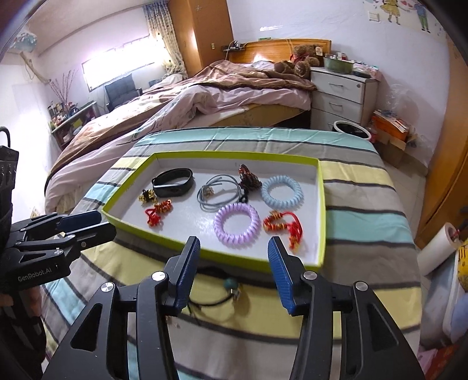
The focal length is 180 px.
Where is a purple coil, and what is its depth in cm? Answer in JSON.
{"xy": [247, 236], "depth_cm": 18.0}
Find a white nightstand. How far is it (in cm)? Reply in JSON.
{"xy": [342, 96], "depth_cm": 84.0}
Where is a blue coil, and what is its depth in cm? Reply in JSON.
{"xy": [277, 205], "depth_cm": 20.6}
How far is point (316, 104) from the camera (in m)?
1.03
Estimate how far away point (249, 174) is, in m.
0.22
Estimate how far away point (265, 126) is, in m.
1.01
